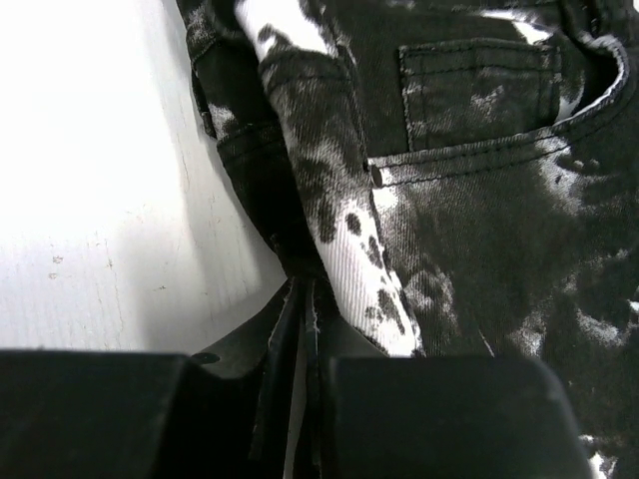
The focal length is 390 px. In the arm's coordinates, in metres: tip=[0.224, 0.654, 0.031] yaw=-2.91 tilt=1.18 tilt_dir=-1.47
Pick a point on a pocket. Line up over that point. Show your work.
Pocket: at (479, 90)
Going straight down, the gripper lands at: (303, 288)
Offset right in the picture ≈ 0.062 m
Offset up in the picture ≈ 0.078 m
Picture right, in the arm's axes = (cos(yaw), sin(yaw)) = (cos(-2.91), sin(-2.91)) = (-0.973, -0.230)
Picture up, in the arm's axes = (-sin(yaw), cos(yaw)) = (0.230, -0.973)
Move = offset right * picture right + offset up * picture up = 0.062 * (-0.973, -0.230) + 0.078 * (0.230, -0.973) = (-0.042, -0.090) m
Target = tip + move = (0.224, 0.654) + (-0.042, -0.090) = (0.182, 0.564) m
Length of the move = sqrt((-0.042)^2 + (-0.090)^2) = 0.099 m
Lined up already (within 0.02 m)? 0.099 >= 0.02, so no
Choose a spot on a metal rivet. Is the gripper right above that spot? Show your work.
Metal rivet: at (376, 175)
Going straight down, the gripper lands at: (303, 288)
Offset right in the picture ≈ 0.018 m
Offset up in the picture ≈ 0.038 m
Picture right, in the arm's axes = (cos(yaw), sin(yaw)) = (cos(-2.91), sin(-2.91)) = (-0.973, -0.230)
Picture up, in the arm's axes = (-sin(yaw), cos(yaw)) = (0.230, -0.973)
Move = offset right * picture right + offset up * picture up = 0.018 * (-0.973, -0.230) + 0.038 * (0.230, -0.973) = (-0.009, -0.041) m
Target = tip + move = (0.224, 0.654) + (-0.009, -0.041) = (0.215, 0.613) m
Length of the move = sqrt((-0.009)^2 + (-0.041)^2) = 0.042 m
Lined up (within 0.02 m)? 0.042 >= 0.02, so no
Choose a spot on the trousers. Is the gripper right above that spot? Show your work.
Trousers: at (469, 230)
Going straight down, the gripper lands at: (303, 288)
Offset right in the picture ≈ 0.057 m
Offset up in the picture ≈ 0.021 m
Picture right, in the arm's axes = (cos(yaw), sin(yaw)) = (cos(-2.91), sin(-2.91)) = (-0.973, -0.230)
Picture up, in the arm's axes = (-sin(yaw), cos(yaw)) = (0.230, -0.973)
Move = offset right * picture right + offset up * picture up = 0.057 * (-0.973, -0.230) + 0.021 * (0.230, -0.973) = (-0.051, -0.034) m
Target = tip + move = (0.224, 0.654) + (-0.051, -0.034) = (0.173, 0.620) m
Length of the move = sqrt((-0.051)^2 + (-0.034)^2) = 0.061 m
Lined up (within 0.02 m)? 0.061 >= 0.02, so no
